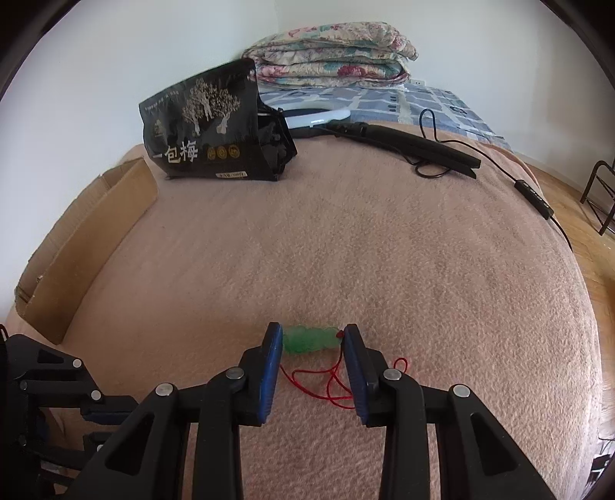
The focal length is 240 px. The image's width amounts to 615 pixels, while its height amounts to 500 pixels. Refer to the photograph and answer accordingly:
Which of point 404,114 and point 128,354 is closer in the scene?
point 128,354

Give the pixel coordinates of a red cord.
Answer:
(328,388)

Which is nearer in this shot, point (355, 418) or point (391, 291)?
point (355, 418)

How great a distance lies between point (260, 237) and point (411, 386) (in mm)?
160

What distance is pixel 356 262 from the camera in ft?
0.541

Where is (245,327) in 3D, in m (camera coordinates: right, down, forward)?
(-0.040, 0.038, 0.142)

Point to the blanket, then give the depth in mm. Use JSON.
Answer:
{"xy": [346, 250], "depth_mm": 174}

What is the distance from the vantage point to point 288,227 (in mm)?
198

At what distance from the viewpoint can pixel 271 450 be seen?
0.308 ft

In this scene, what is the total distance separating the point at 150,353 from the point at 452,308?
20.9 centimetres

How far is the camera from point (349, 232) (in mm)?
186

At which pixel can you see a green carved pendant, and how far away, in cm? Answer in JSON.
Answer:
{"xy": [310, 340], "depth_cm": 12.9}

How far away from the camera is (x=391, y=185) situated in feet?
0.739

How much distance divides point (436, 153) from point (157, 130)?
0.390 metres

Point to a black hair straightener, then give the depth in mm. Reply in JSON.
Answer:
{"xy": [418, 148], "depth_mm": 253}

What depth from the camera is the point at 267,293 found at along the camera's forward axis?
0.157 m

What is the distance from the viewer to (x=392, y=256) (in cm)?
16.5

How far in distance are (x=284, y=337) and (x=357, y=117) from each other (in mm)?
486

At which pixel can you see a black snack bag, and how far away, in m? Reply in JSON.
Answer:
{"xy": [207, 139], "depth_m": 0.238}

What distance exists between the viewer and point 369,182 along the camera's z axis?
0.232m

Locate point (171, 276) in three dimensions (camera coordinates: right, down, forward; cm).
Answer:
(-11.7, 0.8, 17.8)
